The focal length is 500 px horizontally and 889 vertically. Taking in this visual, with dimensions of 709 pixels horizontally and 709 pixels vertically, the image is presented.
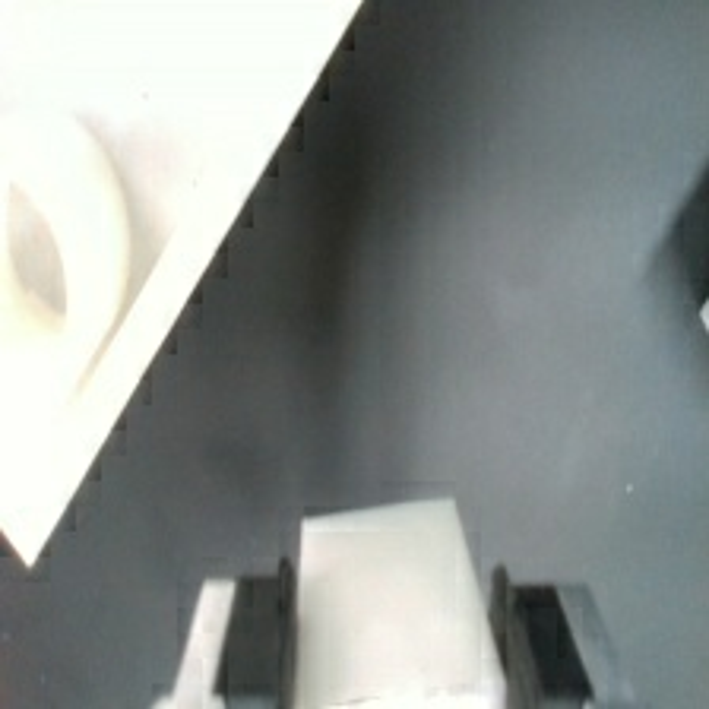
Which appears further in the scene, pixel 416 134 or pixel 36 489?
pixel 416 134

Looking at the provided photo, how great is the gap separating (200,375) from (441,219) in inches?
2.58

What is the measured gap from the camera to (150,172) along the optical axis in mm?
119

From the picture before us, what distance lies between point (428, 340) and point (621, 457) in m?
0.061

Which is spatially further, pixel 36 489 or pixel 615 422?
pixel 615 422

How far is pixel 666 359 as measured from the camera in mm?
139

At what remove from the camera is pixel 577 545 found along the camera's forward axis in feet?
0.489

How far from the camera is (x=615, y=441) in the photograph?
14.3cm

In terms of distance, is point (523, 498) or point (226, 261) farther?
point (523, 498)

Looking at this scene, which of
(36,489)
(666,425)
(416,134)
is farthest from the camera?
(666,425)

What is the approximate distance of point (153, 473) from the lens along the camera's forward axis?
0.133 metres

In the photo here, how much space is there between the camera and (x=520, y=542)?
0.147m

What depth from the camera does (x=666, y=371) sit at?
140mm

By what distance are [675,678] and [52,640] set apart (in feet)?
0.625

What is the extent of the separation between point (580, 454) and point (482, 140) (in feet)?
0.195

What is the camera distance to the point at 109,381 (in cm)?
9.5

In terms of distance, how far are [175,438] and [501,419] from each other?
0.289ft

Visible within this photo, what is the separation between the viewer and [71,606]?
0.456 feet

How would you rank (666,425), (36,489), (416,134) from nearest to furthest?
(36,489) → (416,134) → (666,425)

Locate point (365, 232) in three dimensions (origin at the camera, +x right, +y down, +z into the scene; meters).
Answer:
(0.002, -0.016, 0.126)

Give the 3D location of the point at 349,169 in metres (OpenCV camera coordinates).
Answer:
(-0.002, -0.025, 0.122)

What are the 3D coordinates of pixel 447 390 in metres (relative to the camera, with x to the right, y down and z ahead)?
(0.024, 0.006, 0.136)
